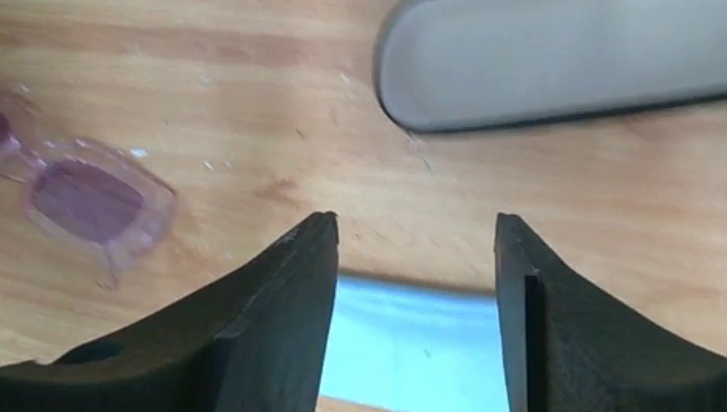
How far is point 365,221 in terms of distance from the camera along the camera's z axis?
11.84 inches

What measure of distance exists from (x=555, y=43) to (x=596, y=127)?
0.036 m

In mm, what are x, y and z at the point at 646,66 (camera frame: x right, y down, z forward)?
(105, -51, 235)

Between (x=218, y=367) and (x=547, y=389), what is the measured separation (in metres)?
0.035

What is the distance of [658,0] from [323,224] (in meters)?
0.164

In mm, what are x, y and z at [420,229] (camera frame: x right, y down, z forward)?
(26, 10, 292)

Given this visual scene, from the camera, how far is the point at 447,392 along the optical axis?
12.26 inches

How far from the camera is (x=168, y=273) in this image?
0.353m

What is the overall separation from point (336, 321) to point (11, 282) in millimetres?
195

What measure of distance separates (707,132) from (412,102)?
0.115 m

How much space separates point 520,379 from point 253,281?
0.138 feet

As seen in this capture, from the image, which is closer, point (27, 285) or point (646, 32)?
point (646, 32)

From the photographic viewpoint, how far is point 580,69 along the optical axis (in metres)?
0.245

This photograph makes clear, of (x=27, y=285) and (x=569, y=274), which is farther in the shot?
(x=27, y=285)

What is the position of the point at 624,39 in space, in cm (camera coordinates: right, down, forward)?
(9.6, -6.1, 23.5)

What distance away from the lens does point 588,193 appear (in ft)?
0.849

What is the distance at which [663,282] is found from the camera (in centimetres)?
25.9

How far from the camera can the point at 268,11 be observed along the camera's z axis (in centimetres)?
28.6

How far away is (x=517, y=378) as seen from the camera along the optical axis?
0.324 ft

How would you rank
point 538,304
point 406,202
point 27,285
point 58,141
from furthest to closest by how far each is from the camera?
point 27,285 → point 58,141 → point 406,202 → point 538,304

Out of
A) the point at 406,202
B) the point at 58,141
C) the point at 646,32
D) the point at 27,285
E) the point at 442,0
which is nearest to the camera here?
the point at 646,32

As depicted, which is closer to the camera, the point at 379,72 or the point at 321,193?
the point at 379,72

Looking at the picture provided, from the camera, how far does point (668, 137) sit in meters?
0.240
